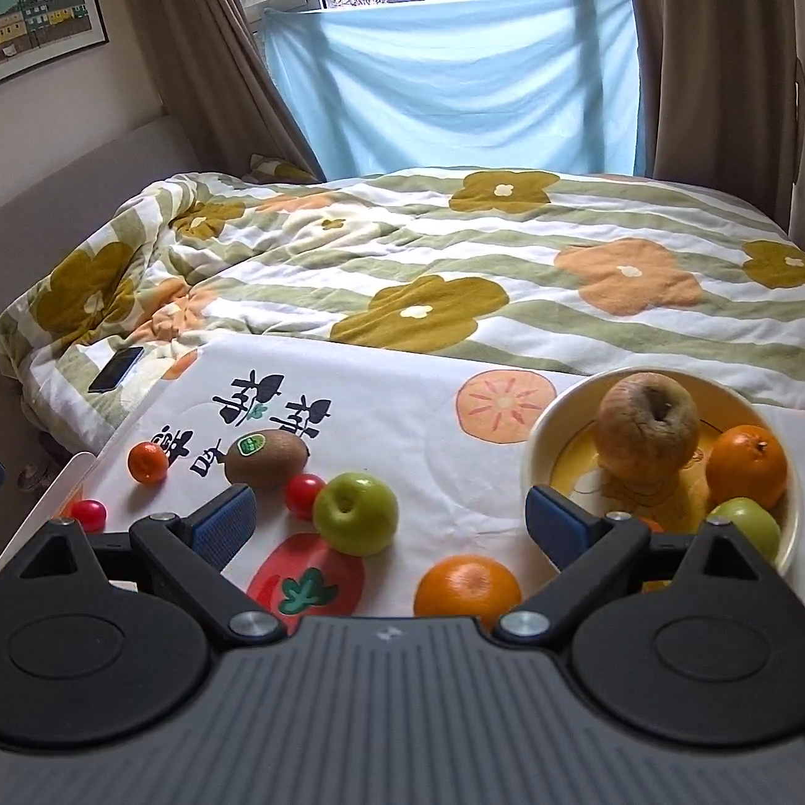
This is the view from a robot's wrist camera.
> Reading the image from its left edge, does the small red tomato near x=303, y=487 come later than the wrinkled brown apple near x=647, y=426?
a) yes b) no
b)
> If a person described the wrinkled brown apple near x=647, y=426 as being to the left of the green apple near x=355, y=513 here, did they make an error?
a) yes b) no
a)
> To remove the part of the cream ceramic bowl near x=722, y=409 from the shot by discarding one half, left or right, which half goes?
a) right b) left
a)
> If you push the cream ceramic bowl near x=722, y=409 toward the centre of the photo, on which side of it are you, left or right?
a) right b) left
a)
